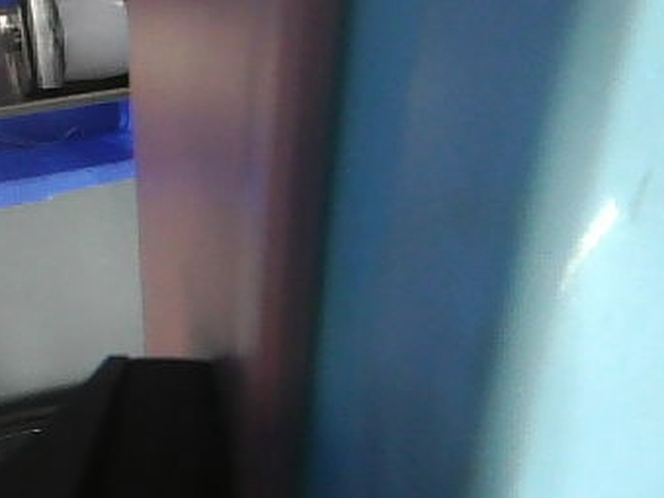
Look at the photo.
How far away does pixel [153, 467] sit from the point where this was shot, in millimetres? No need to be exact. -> 92 mm
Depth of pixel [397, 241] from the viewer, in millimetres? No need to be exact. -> 68 mm
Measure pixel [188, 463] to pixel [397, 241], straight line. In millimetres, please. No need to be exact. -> 37 mm
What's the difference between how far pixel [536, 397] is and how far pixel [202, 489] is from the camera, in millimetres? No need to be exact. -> 88 mm
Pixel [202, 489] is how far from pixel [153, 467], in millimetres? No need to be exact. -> 6 mm
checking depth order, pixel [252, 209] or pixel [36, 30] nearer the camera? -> Pixel [252, 209]
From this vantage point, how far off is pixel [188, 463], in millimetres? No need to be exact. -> 93 mm
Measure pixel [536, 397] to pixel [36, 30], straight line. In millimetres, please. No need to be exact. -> 206 mm
